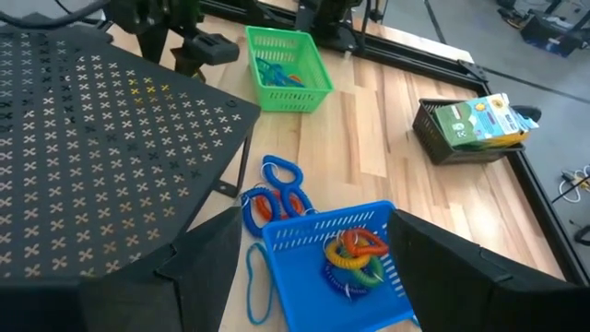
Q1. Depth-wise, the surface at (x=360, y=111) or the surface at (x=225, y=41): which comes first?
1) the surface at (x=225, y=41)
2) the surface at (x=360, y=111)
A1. 1

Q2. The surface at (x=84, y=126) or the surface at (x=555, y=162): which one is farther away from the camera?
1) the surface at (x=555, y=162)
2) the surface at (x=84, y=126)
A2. 1

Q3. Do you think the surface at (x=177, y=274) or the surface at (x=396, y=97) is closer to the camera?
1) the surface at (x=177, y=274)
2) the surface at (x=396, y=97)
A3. 1

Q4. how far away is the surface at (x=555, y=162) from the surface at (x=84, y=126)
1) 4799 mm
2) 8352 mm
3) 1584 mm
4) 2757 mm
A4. 4

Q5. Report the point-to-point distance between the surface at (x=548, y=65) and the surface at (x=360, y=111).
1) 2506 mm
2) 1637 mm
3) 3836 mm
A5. 3

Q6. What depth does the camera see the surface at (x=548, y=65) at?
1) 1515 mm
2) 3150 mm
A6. 2

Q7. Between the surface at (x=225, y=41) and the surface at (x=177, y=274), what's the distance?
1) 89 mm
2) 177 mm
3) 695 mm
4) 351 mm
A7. 4

